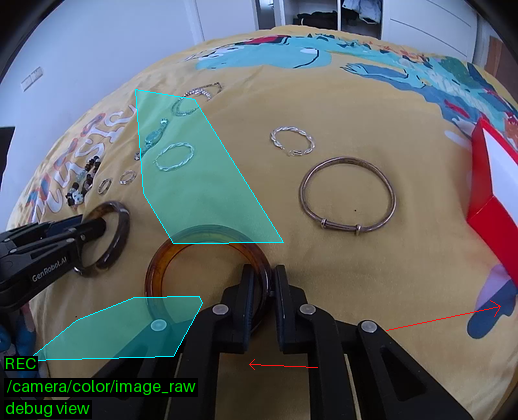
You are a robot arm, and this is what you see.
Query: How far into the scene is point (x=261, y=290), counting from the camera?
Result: 3.9 inches
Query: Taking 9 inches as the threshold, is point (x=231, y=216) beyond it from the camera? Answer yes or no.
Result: no
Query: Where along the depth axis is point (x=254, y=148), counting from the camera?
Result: 6.2 inches
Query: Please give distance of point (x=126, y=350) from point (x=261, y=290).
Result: 2.8 inches
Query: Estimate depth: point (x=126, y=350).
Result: 1.8 inches
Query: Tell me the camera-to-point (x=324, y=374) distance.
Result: 1.7 inches
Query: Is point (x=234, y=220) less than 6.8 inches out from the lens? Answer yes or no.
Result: yes
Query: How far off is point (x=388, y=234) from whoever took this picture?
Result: 4.2 inches
